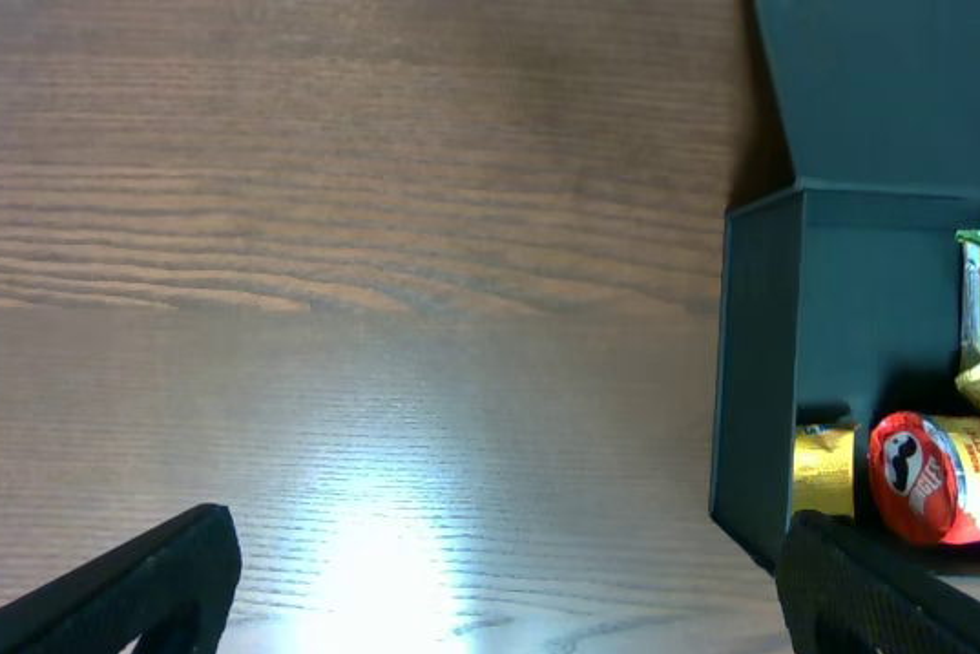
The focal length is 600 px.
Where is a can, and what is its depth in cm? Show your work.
Location: (973, 485)
Endpoints: (975, 417), (975, 543)
Span in the image = 543 − 417 = 126 px
Actual span ≈ 6.3 cm
Distance = focal length × actual span ÷ span in the image = 600 × 6.3 ÷ 126 = 30.0 cm
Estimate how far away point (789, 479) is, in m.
0.268
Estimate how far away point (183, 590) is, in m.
0.082
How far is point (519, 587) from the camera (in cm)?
35.2
